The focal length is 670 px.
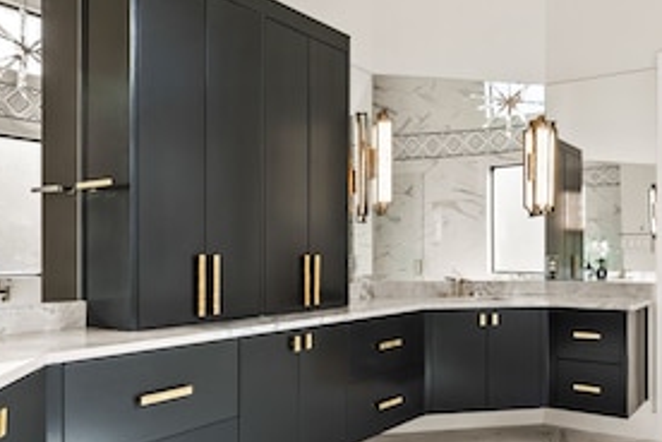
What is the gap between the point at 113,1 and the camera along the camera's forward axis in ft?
9.08

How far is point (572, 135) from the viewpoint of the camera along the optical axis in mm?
4340

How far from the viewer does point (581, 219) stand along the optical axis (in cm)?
424

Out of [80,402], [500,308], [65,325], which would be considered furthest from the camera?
[500,308]

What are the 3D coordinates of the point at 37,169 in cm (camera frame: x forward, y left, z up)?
(273, 113, 19)

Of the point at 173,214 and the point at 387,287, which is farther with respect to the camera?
the point at 387,287

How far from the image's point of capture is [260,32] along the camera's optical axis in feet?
10.7

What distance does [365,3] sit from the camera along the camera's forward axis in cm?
464

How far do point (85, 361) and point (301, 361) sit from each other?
42.0 inches

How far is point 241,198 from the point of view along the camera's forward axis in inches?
122

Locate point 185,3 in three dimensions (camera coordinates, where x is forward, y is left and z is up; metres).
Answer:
(2.88, 0.58, 0.88)

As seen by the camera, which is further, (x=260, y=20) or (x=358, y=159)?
(x=358, y=159)

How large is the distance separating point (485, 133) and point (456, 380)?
168cm

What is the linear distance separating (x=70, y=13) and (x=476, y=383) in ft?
9.25

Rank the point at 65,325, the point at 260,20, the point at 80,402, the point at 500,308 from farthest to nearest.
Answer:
the point at 500,308 → the point at 260,20 → the point at 65,325 → the point at 80,402

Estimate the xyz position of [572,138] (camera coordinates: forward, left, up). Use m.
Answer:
(4.33, -1.61, 0.54)

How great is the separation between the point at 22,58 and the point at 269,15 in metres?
1.13

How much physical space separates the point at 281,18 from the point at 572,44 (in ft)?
6.99

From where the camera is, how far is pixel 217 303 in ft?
9.61

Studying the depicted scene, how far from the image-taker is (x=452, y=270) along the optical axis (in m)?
4.42

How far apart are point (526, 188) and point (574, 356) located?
1150 millimetres

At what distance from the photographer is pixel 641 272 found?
4.07m
